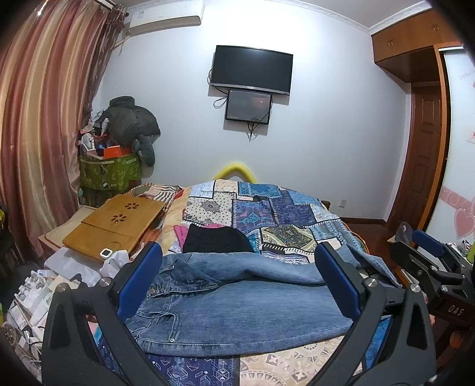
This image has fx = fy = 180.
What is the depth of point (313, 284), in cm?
37.7
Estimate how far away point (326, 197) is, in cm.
190.7
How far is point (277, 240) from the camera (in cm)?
62.3
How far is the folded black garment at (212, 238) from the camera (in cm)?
65.2
